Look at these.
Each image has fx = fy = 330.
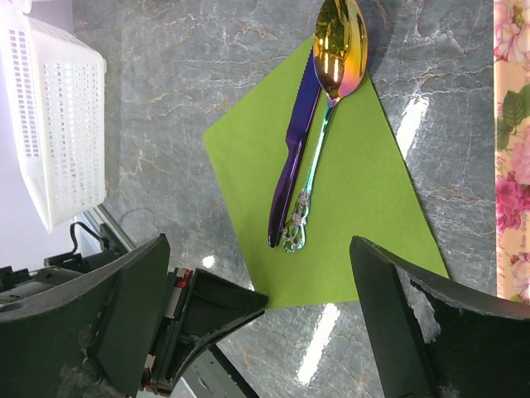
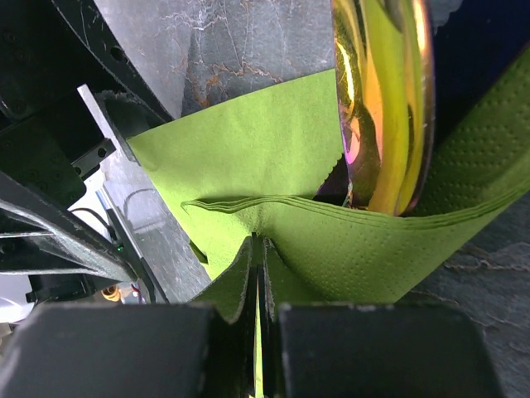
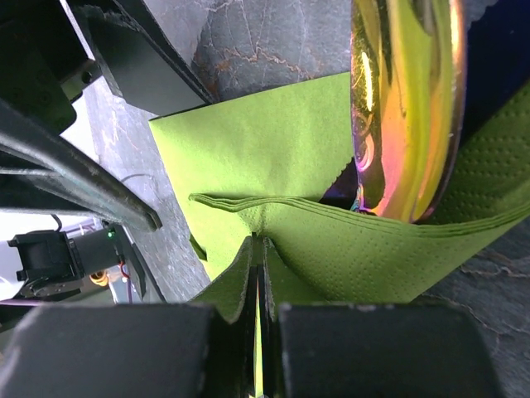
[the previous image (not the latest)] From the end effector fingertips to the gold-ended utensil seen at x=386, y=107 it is 9.5 cm.
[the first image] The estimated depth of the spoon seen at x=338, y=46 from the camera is 20.0 cm.
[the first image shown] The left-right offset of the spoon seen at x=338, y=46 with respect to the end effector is 4.9 cm to the right.
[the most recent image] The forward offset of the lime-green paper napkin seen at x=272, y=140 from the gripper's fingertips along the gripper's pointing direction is 1.6 cm.
